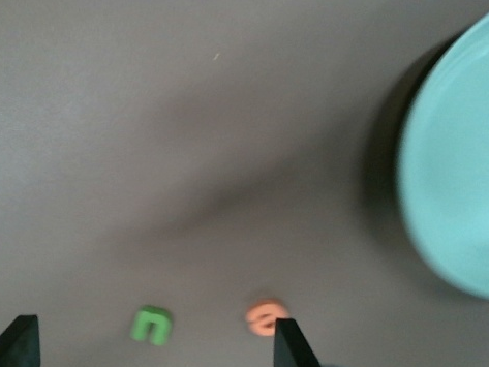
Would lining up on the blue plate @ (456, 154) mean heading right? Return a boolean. True
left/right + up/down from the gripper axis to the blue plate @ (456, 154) Right 19.2 cm, then up 6.6 cm.
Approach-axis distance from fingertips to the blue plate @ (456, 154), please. Approx. 10.7 cm.
